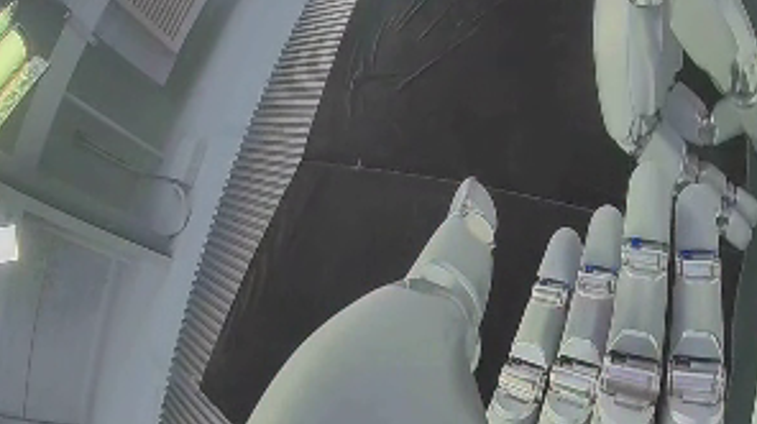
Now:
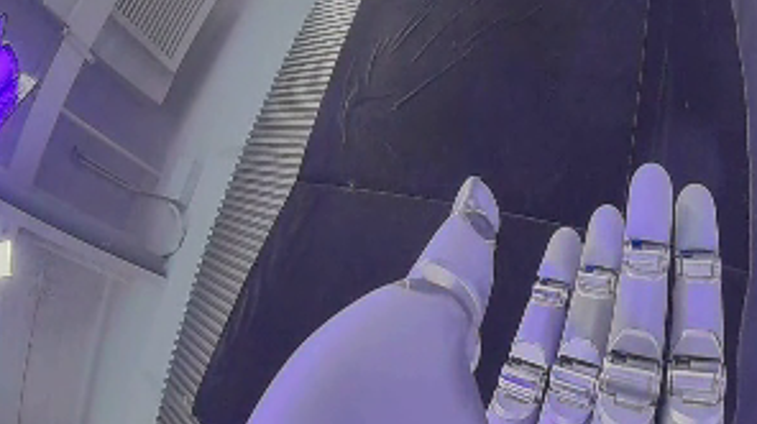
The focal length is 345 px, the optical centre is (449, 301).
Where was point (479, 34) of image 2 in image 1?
[484, 15]
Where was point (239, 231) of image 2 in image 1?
[245, 210]
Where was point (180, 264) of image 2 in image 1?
[185, 244]
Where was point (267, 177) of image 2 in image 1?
[273, 156]
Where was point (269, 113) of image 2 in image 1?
[274, 93]
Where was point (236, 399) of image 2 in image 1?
[244, 375]
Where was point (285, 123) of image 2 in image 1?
[289, 103]
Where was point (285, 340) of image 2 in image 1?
[292, 317]
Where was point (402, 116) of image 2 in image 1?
[408, 95]
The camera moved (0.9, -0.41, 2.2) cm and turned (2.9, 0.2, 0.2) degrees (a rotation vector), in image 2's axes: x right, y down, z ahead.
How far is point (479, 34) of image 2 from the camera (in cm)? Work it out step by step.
Same point in image 1: (484, 15)
Lens distortion: too large to triangulate
Estimated depth ≈ 90.3 cm
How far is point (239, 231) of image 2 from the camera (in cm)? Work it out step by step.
Same point in image 1: (245, 210)
Lens distortion: too large to triangulate
Estimated depth ≈ 118.7 cm
